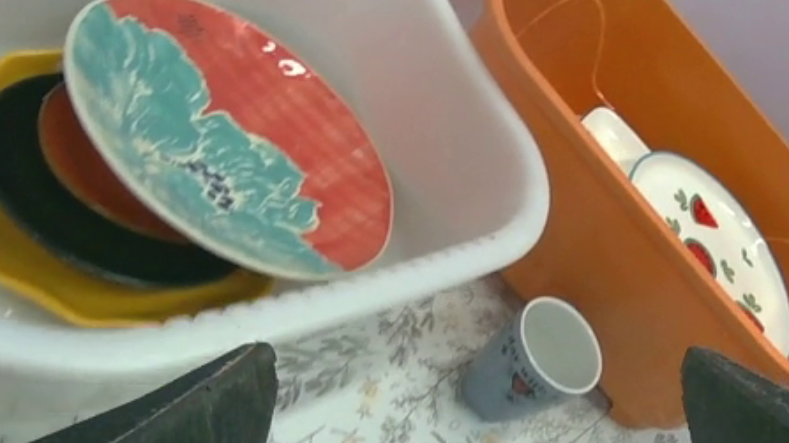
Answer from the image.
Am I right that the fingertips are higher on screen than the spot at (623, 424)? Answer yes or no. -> Yes.
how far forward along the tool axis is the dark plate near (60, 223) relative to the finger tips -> 151 millimeters from the fingertips.
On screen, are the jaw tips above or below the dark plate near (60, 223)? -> The jaw tips appear below the dark plate near (60, 223) in the camera image.
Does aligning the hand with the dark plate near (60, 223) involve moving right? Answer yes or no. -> no
